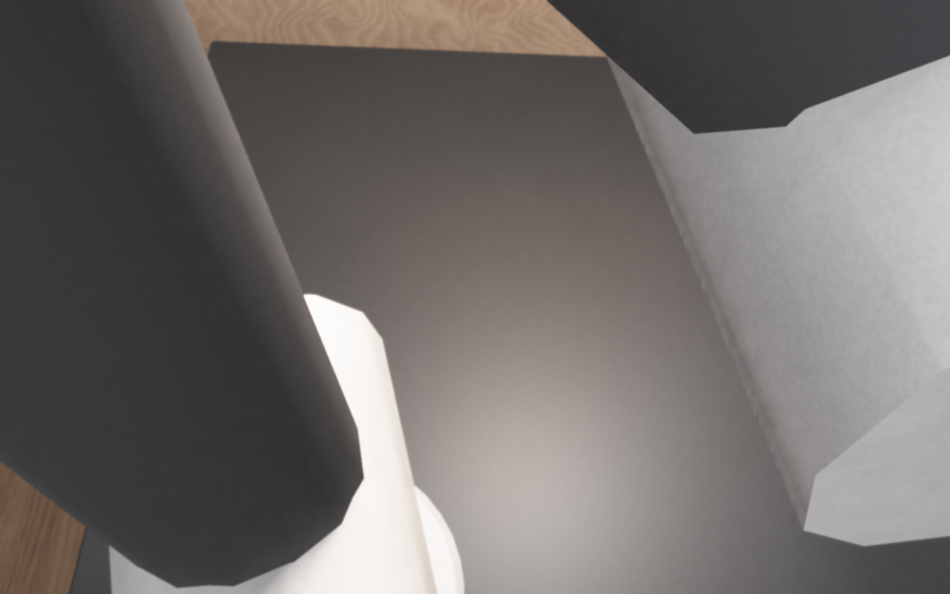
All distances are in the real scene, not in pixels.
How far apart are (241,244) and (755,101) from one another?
120mm

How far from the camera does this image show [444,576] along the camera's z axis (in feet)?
1.549

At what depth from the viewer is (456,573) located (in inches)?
18.67

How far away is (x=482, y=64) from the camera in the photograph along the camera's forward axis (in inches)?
26.92

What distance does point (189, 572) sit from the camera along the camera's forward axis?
0.940 feet

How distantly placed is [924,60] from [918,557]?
18.84 inches

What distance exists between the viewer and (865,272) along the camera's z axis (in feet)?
0.330

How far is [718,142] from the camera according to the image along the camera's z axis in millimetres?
124

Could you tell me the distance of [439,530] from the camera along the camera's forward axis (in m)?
0.483

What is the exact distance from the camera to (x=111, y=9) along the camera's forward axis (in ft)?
0.465

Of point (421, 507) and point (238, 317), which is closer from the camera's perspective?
point (238, 317)

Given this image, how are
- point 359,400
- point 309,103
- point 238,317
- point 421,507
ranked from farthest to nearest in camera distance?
point 309,103 → point 421,507 → point 359,400 → point 238,317

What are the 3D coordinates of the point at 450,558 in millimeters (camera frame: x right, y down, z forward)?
(-12, 124, 476)

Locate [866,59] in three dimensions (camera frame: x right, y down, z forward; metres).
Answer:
(0.038, -0.023, 0.098)

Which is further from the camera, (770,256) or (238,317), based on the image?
(238,317)

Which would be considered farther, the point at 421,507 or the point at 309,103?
the point at 309,103

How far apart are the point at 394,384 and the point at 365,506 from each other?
0.775 ft

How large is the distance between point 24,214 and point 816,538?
1.518 ft

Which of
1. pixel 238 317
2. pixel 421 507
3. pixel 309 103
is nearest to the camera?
pixel 238 317

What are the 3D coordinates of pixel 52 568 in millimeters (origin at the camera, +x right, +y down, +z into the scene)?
(-470, 302, 1121)

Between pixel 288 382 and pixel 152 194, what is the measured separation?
0.289 ft

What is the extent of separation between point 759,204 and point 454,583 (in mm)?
384

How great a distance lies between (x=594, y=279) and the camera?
0.596 metres
